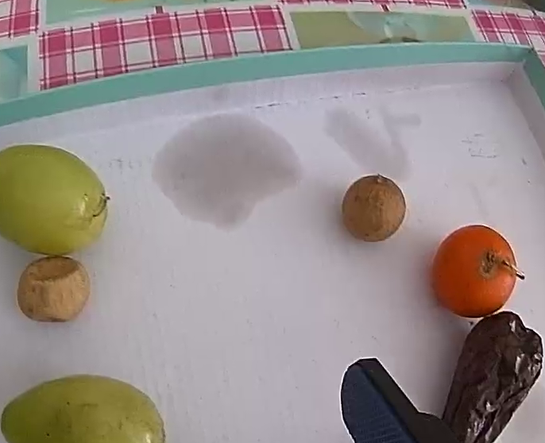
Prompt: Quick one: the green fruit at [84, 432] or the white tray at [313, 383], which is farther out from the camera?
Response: white tray

